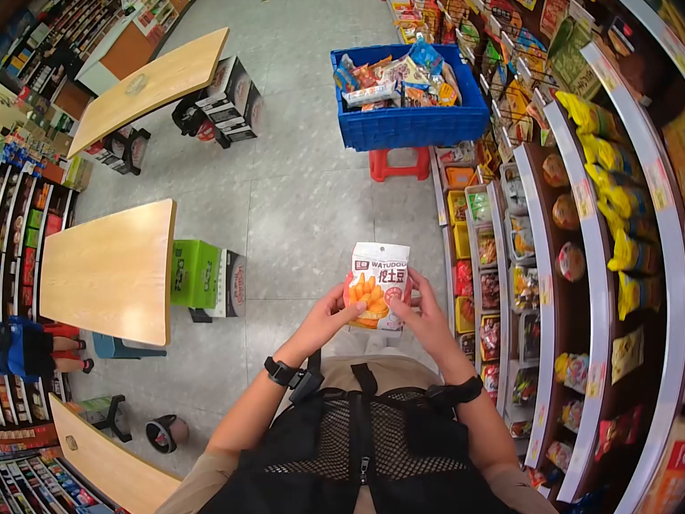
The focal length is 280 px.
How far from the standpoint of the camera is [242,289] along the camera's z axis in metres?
1.594

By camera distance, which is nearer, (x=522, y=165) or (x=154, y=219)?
(x=522, y=165)

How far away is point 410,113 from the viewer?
90.9cm

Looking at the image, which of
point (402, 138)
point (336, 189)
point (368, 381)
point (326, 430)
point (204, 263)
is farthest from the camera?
point (336, 189)

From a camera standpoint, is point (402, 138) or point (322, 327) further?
point (402, 138)

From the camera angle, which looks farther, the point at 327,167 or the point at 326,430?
the point at 327,167

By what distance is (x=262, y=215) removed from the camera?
1.755 metres

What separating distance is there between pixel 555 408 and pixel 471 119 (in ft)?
3.397

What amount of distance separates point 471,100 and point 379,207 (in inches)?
33.81

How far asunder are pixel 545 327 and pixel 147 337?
4.468 feet

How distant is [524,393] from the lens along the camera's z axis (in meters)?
0.644

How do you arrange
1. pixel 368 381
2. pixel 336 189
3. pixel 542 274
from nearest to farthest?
pixel 368 381 → pixel 542 274 → pixel 336 189

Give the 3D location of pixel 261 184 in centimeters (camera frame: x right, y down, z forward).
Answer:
(-54.0, -48.9, 177.1)

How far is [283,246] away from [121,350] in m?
1.337

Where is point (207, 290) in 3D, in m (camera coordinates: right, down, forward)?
(-0.709, 0.179, 1.337)

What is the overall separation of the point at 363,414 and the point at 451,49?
1.379 metres

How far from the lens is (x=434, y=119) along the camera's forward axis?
94.5 cm

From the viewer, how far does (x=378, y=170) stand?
5.145ft

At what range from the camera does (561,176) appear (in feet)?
1.738

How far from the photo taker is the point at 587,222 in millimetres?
378

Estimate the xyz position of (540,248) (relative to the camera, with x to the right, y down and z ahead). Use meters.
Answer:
(0.498, -0.021, 0.571)

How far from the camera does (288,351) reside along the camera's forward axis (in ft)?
1.397

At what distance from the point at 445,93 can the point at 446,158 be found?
430 mm
